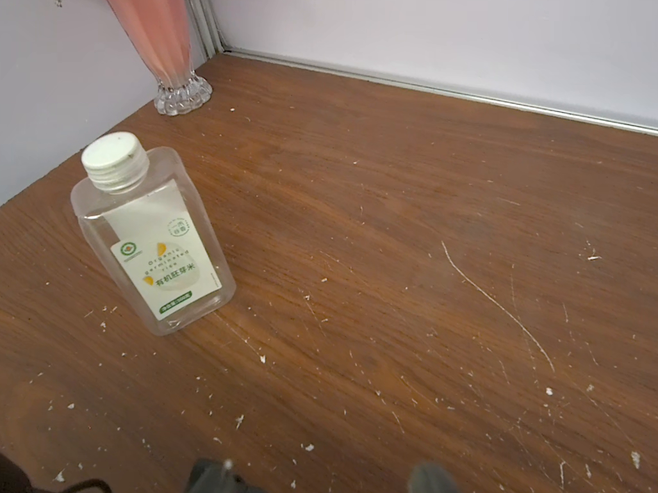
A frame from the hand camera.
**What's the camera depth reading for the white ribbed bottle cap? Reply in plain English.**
Along the camera's viewing axis, the white ribbed bottle cap is 29.8 centimeters out.

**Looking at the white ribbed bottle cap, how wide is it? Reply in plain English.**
A gripper closing on the white ribbed bottle cap needs an opening of about 4.1 centimeters.

